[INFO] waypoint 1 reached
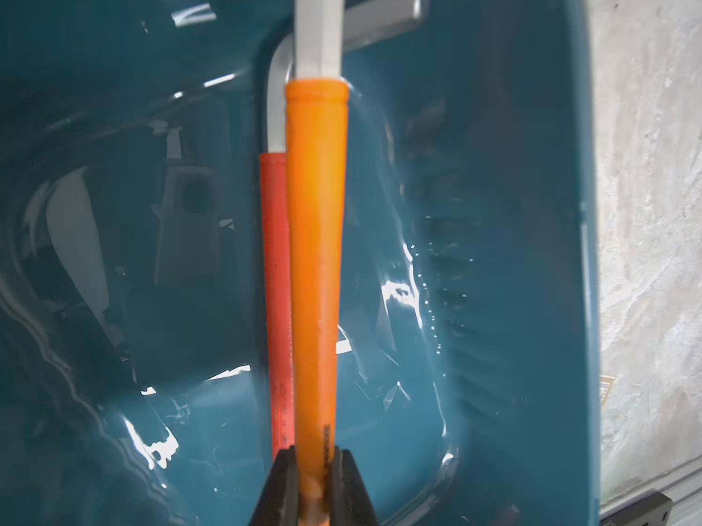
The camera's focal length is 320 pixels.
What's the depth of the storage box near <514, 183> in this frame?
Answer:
~8.9 centimetres.
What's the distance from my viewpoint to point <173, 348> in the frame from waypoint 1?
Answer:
~10.8 centimetres.
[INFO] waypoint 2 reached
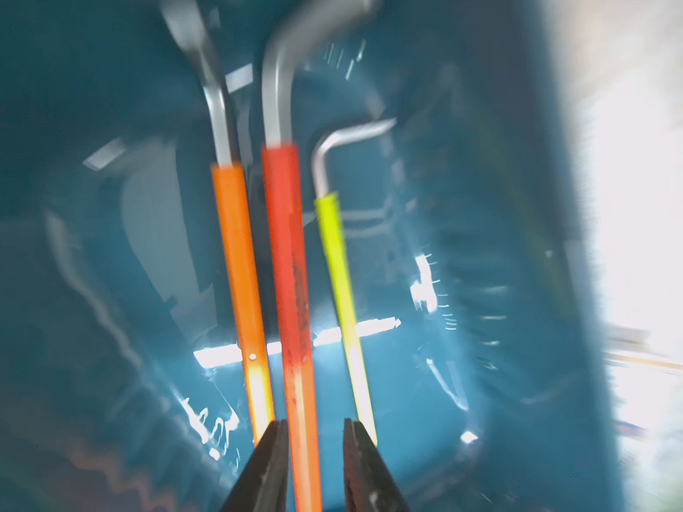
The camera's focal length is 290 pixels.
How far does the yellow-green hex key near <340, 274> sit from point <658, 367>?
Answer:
~21.5 centimetres.
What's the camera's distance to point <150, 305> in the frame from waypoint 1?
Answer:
~10.2 centimetres.
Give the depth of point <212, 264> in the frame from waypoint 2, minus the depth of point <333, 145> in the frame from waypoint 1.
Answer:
5.4 centimetres.
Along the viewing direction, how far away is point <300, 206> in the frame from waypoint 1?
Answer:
~6.5 centimetres.
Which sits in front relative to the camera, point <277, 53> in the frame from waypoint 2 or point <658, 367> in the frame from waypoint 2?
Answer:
Point <277, 53> in the frame from waypoint 2.
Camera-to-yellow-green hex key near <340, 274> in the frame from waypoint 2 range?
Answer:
~12.8 centimetres.
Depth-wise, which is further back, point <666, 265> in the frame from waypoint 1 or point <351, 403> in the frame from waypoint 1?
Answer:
Point <666, 265> in the frame from waypoint 1.
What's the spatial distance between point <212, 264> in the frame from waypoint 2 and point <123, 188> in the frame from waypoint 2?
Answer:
~4.2 centimetres.
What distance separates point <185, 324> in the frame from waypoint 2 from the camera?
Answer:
~12.2 centimetres.
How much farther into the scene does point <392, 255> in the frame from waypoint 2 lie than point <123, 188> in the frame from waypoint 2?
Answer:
~3.2 centimetres.
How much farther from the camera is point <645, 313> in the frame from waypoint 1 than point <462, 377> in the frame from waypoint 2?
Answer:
8.4 centimetres.
